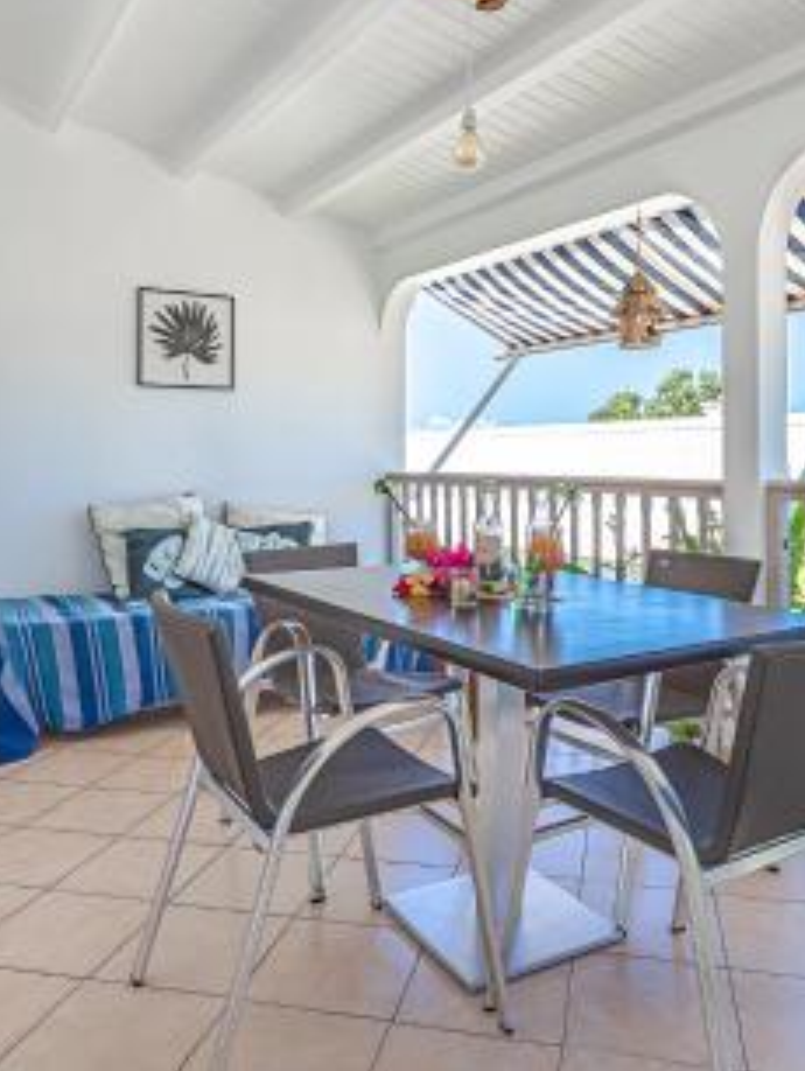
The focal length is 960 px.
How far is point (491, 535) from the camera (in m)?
2.369
